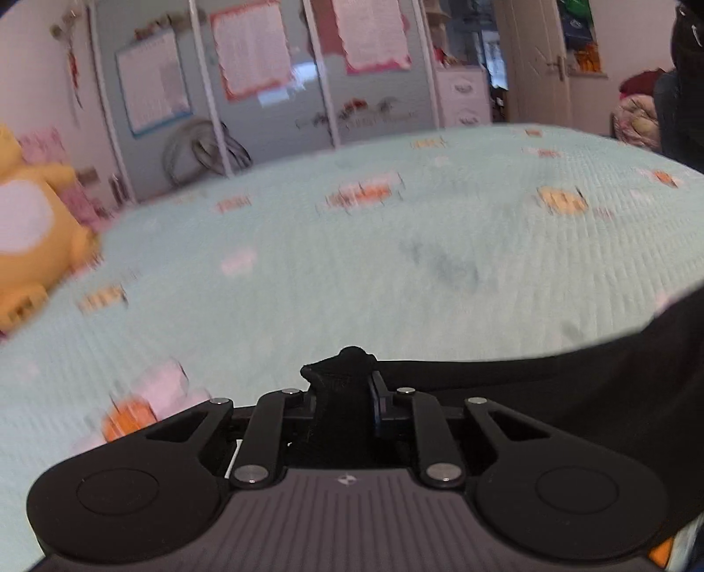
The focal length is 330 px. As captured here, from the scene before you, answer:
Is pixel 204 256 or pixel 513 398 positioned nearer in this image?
pixel 513 398

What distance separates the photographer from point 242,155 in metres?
1.803

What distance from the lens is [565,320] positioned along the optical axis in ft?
0.710

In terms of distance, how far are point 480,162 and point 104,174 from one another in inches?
76.81

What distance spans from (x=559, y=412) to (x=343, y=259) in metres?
0.270

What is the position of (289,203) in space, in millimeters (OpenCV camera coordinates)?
(-106, -174, 578)

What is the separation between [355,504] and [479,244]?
329 mm

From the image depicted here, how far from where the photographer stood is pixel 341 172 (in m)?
0.721

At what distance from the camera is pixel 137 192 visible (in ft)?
5.712

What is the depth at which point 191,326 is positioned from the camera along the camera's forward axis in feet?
0.992

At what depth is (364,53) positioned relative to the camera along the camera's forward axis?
1.568 m

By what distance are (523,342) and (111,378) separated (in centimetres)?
36.1

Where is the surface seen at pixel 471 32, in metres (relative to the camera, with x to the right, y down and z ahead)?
(1.178, -2.529, 2.178)

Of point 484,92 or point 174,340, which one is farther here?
point 484,92

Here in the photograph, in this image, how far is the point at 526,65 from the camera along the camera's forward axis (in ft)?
6.174

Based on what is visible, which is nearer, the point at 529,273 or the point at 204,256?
the point at 529,273

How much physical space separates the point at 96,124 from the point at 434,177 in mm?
2005

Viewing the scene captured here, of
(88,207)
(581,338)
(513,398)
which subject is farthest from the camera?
(88,207)

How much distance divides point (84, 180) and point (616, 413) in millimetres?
2026

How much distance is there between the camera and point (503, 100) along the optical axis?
252.5 cm

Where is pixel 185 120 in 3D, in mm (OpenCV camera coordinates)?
(-973, -1075, 1595)

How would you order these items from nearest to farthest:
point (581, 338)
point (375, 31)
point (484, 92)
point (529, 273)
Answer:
1. point (581, 338)
2. point (529, 273)
3. point (375, 31)
4. point (484, 92)

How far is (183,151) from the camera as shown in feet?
5.549
